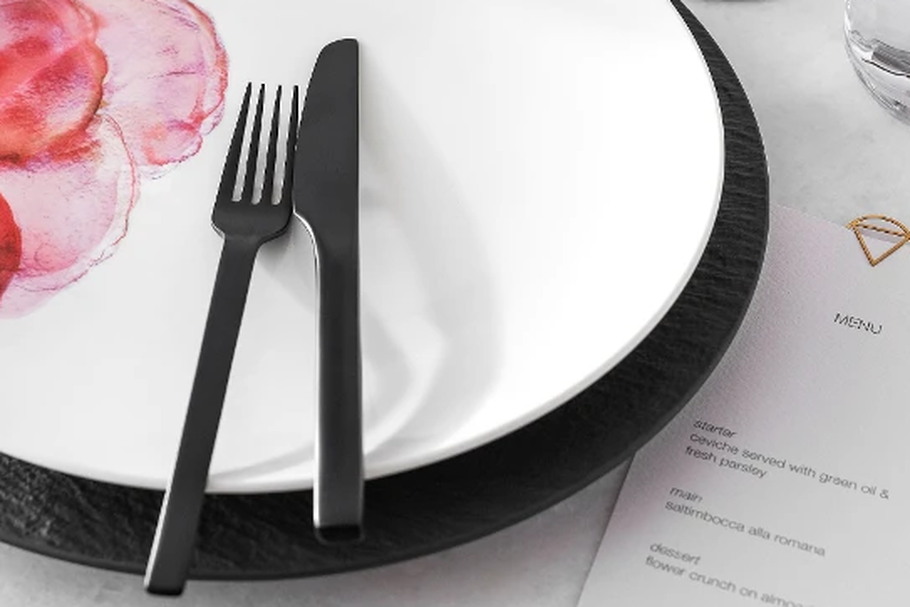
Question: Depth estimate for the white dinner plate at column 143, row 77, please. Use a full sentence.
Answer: The picture puts the white dinner plate at column 143, row 77 at a depth of 0.71 m.

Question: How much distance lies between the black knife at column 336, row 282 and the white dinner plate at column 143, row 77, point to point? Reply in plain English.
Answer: Straight-line distance, the black knife at column 336, row 282 to the white dinner plate at column 143, row 77: 0.13 m.

